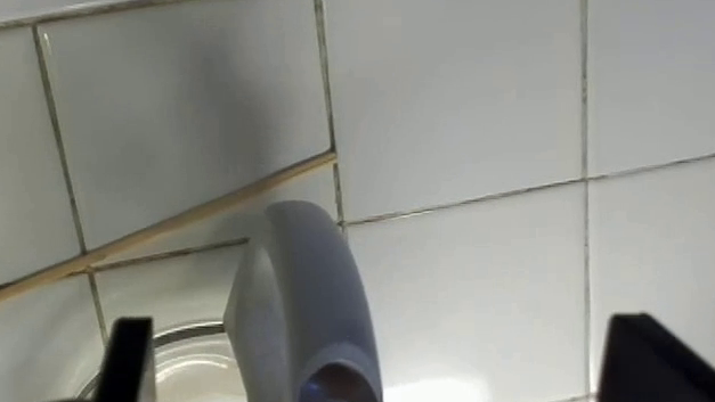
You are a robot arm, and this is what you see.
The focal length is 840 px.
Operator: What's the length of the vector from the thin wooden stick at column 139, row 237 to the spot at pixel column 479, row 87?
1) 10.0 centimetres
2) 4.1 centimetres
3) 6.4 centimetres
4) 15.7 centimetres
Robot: 4) 15.7 centimetres
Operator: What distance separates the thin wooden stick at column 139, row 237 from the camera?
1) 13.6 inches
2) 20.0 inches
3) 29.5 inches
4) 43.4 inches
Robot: 1) 13.6 inches
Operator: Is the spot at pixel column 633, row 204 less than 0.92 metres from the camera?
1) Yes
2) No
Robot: 1) Yes
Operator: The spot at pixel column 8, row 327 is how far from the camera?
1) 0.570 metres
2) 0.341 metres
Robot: 2) 0.341 metres
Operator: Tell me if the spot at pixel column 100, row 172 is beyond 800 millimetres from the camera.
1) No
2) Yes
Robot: 1) No
